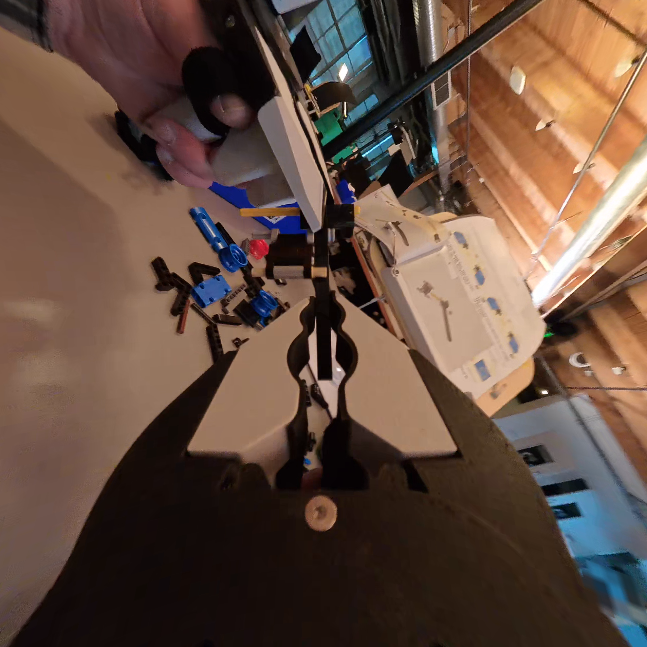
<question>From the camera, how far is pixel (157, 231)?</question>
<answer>0.274 meters from the camera.</answer>
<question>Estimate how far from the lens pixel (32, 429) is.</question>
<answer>Somewhere near 0.140 meters.</answer>
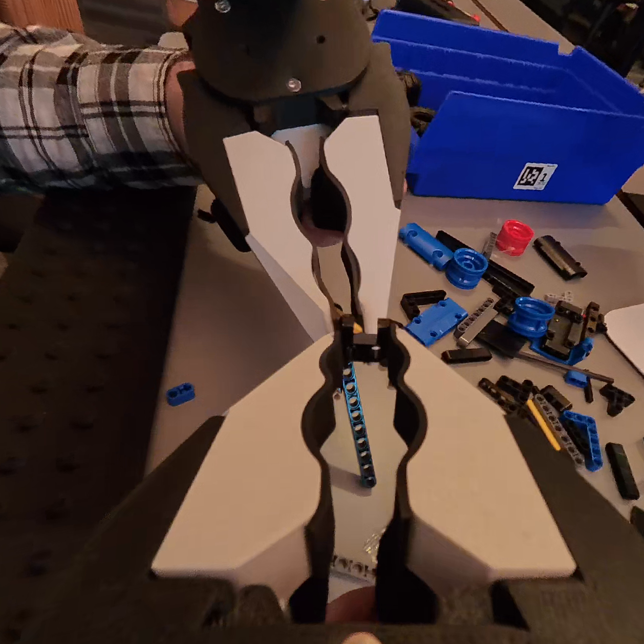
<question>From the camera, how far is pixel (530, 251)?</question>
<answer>0.409 meters from the camera.</answer>
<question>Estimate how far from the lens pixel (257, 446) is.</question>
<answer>Somewhere near 0.085 meters.</answer>
